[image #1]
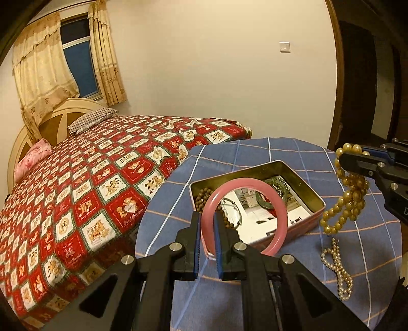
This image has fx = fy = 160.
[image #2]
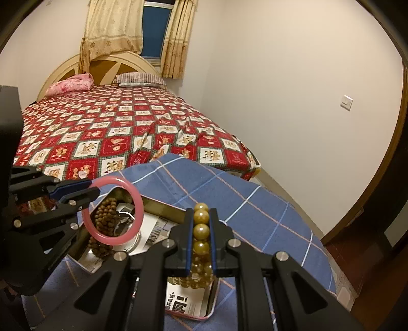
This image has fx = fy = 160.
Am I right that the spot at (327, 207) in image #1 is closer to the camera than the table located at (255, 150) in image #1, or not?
Yes.
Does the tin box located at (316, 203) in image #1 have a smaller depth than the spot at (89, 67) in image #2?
Yes.
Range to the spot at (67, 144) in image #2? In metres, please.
0.361 meters.
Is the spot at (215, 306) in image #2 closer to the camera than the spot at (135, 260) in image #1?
No.
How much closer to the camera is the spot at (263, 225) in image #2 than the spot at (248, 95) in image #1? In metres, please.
1.011 meters.
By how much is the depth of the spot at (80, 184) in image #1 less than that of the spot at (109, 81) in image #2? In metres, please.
1.122 meters.
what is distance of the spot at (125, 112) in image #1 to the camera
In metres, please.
1.976 meters.
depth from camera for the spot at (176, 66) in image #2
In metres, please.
1.771 meters.
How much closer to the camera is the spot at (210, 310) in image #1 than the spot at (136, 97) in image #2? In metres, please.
0.874 meters.
